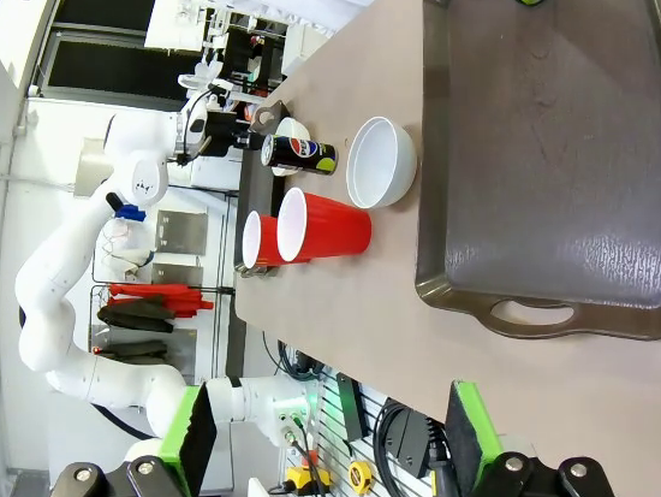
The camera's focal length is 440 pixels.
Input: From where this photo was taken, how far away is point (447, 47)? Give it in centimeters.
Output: Its depth is about 46.2 cm.
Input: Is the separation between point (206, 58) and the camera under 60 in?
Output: No
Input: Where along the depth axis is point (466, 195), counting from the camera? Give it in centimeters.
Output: About 42.7 cm from the camera.
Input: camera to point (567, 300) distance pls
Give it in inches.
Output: It's about 12.2 in away.
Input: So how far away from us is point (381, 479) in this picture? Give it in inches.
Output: Maybe 28.8 in.
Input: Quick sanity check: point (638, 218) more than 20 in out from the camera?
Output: No
